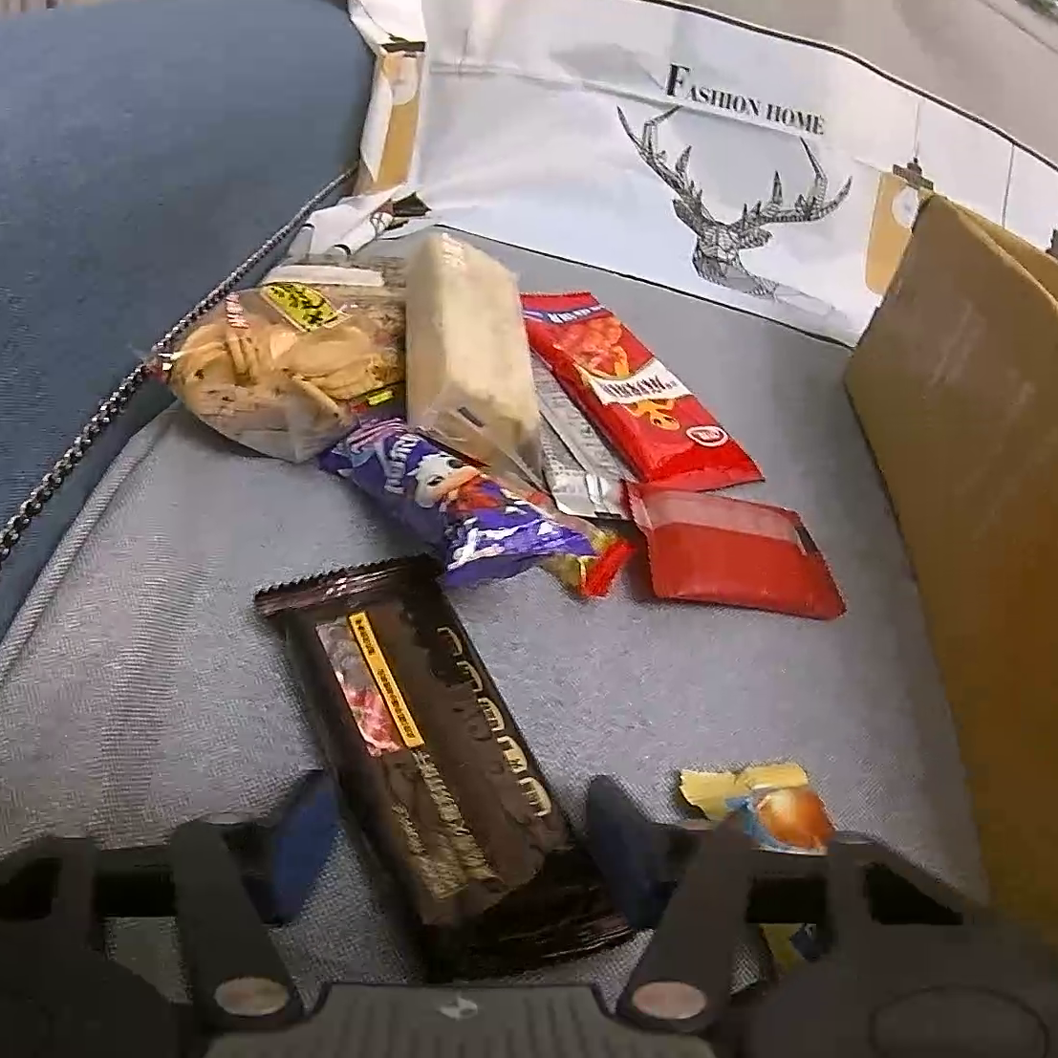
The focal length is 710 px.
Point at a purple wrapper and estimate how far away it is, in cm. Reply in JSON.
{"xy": [485, 530], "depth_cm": 17.1}
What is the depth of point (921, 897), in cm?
7.2
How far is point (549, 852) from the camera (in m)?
0.14
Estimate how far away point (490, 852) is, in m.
0.14
